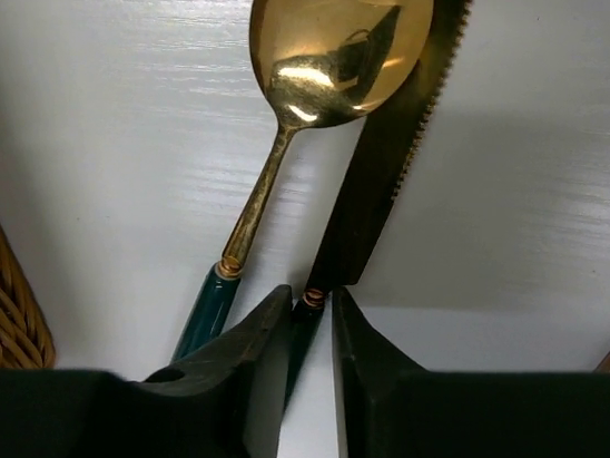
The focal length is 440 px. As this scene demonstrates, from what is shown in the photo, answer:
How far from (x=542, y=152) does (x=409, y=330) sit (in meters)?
0.07

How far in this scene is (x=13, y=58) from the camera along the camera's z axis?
134 mm

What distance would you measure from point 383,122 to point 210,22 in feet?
0.17

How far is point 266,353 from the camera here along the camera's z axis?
0.326ft

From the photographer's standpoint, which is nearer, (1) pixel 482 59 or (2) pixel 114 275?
(1) pixel 482 59

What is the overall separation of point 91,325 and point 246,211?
103 mm

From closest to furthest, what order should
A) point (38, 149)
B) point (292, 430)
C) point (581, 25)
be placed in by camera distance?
point (581, 25) → point (38, 149) → point (292, 430)

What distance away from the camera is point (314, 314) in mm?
150

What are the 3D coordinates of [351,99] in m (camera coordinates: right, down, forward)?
(0.012, -0.032, 0.109)

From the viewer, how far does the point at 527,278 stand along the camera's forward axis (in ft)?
0.42

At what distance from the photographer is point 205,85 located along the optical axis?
0.12 m

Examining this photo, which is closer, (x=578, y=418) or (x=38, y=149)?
(x=578, y=418)

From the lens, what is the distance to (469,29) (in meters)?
0.10

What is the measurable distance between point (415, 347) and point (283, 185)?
0.243 ft

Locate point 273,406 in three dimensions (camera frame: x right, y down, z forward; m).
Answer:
(-0.008, 0.047, 0.116)

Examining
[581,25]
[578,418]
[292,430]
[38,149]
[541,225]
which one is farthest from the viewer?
[292,430]

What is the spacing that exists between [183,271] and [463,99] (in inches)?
4.31

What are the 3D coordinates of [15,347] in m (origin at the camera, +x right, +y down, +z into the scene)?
(-0.114, 0.046, 0.175)

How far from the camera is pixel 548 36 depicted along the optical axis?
0.10 m

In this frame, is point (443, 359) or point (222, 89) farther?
point (443, 359)

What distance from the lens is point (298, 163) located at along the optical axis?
0.421 feet

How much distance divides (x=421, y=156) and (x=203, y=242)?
78mm

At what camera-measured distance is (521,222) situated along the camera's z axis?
12.1 centimetres
